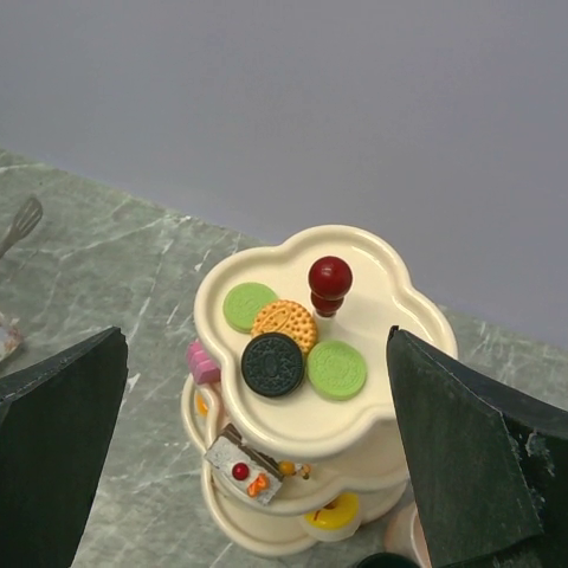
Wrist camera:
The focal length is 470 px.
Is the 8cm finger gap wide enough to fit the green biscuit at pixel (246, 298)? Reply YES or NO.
YES.
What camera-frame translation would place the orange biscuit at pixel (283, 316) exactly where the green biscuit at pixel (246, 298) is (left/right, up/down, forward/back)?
2.9cm left; 1.2cm up; 3.0cm forward.
